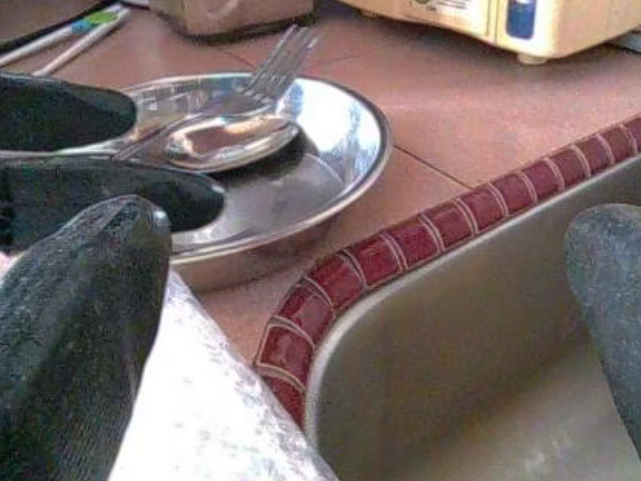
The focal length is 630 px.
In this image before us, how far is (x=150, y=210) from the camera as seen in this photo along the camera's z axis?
9.6 centimetres

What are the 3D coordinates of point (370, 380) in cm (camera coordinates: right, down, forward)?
(2.0, 5.5, 24.9)

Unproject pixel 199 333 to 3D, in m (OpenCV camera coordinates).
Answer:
(-0.034, 0.026, 0.174)

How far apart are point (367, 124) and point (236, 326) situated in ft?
0.34

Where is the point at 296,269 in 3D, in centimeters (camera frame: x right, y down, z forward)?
(-0.9, 1.0, 23.0)

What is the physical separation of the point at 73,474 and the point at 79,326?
1.5cm

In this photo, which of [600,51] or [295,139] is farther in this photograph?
[600,51]

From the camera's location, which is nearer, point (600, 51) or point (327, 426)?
point (327, 426)

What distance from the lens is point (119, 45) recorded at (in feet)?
1.52

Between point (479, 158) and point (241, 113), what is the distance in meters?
0.12

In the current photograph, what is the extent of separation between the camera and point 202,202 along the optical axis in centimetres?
21.8

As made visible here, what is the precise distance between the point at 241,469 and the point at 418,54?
325 millimetres

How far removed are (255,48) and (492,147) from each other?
211mm

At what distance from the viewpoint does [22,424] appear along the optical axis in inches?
2.27

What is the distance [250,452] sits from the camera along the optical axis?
14.4 centimetres

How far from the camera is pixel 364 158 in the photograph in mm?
244

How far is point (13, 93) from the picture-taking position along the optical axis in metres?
0.20

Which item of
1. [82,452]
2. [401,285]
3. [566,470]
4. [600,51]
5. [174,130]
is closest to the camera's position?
[82,452]

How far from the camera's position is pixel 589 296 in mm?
92

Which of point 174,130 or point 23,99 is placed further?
point 174,130

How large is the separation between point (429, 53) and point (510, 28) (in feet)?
0.24

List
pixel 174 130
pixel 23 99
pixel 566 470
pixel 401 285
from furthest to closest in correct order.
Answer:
1. pixel 566 470
2. pixel 174 130
3. pixel 401 285
4. pixel 23 99

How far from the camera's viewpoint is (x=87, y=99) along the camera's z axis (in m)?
0.22
